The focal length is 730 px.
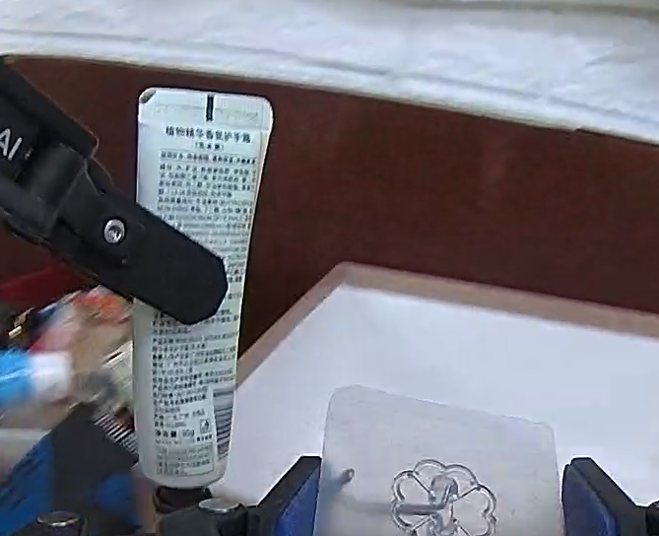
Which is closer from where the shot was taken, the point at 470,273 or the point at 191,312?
the point at 191,312

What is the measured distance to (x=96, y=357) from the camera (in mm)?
437

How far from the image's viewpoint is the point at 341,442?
143mm

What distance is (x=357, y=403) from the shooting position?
0.490 ft

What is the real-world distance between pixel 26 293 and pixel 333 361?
9.81 inches

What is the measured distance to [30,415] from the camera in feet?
1.253

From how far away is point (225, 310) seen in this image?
18.1 cm

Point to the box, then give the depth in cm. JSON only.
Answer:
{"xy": [529, 349], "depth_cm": 47.9}

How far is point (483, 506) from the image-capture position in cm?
13.5

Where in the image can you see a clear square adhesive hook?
(445,506)

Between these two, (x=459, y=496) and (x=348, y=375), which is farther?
(x=348, y=375)

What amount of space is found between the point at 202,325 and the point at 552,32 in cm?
38.5

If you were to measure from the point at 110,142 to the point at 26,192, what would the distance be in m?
0.476

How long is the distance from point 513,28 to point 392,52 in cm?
8.6

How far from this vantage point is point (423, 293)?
49.2 cm

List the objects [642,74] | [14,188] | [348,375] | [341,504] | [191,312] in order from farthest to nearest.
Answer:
[348,375]
[642,74]
[191,312]
[341,504]
[14,188]

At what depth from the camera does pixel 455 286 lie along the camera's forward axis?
0.485m

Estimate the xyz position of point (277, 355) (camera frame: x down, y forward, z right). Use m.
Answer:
(0.048, 0.404, -0.029)

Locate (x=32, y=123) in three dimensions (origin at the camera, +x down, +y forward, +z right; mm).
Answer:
(-22, 105, -46)
